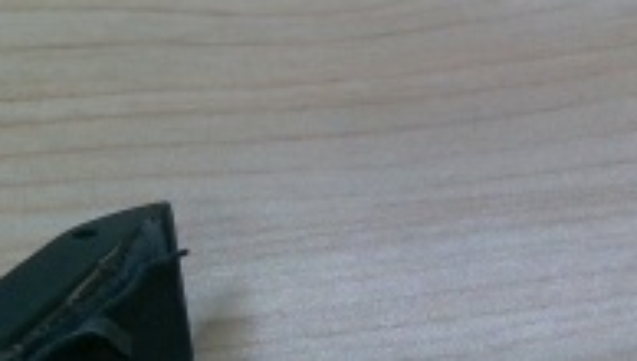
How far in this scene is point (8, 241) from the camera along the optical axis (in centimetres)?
9.5

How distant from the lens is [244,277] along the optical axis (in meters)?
0.087

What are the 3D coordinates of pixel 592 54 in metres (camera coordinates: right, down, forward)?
(0.039, -0.018, 0.097)

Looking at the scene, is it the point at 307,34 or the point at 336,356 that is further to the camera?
the point at 307,34

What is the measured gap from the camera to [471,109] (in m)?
0.095

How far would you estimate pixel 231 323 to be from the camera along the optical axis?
8.3cm

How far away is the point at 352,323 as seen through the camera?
8.0 cm

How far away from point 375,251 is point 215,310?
0.019 metres

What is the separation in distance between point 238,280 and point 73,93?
0.132ft

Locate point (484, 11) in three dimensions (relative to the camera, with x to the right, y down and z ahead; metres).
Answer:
(0.025, -0.025, 0.105)

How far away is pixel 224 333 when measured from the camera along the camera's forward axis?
0.271ft

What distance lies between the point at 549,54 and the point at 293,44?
37 millimetres

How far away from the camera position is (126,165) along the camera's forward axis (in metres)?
0.099

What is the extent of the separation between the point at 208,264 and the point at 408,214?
24 mm

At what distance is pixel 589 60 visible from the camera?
0.096 meters

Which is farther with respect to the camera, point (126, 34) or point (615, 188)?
point (126, 34)

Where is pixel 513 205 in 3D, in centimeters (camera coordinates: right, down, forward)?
(2.4, 0.3, 8.5)

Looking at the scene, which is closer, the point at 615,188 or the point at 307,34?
the point at 615,188

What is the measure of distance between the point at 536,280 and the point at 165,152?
5.1 cm

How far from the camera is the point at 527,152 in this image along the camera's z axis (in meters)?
0.089
